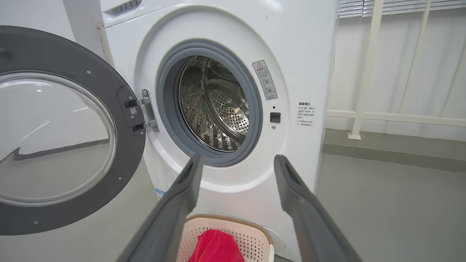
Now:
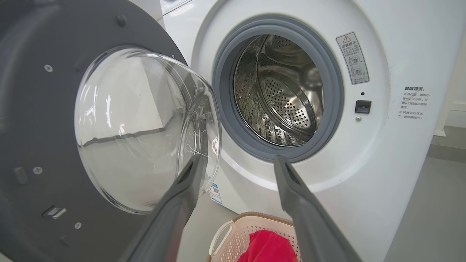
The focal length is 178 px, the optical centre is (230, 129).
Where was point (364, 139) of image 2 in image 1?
[279, 143]
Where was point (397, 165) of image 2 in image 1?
[301, 162]
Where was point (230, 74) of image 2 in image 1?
[174, 87]
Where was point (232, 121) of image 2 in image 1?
[178, 130]
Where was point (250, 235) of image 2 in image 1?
[198, 236]
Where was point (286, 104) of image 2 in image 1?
[231, 114]
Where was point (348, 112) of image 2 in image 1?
[266, 122]
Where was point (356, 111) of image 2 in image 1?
[271, 121]
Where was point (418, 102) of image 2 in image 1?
[308, 113]
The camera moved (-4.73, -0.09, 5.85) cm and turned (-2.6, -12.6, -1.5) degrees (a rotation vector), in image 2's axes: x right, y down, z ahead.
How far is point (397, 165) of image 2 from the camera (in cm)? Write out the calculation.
In image 1: (301, 162)
Lens distortion: too large to triangulate
Estimated depth ≈ 28.3 cm
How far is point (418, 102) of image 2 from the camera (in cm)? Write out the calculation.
In image 1: (308, 113)
Lens distortion: too large to triangulate
Estimated depth ≈ 23.8 cm
